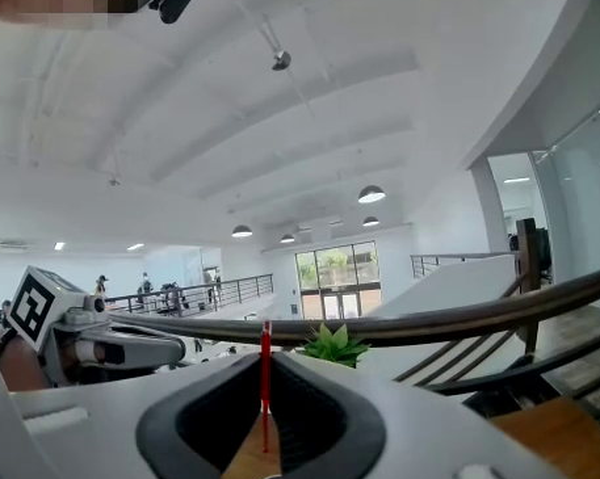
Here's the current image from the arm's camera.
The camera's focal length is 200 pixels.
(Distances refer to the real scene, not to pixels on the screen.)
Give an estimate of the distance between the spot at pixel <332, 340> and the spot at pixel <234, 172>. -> 16.5 feet.
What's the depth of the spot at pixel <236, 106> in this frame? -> 9.5 feet.
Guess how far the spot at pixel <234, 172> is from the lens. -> 15.6 feet.
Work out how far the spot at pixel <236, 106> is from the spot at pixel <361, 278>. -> 18.3 feet.
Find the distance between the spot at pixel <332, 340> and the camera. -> 1.5 feet.
